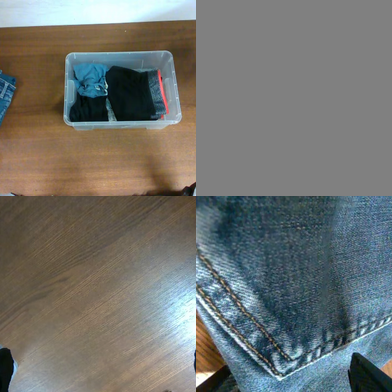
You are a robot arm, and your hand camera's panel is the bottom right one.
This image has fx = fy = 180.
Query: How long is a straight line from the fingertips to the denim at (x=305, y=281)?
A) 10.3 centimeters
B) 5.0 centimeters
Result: B
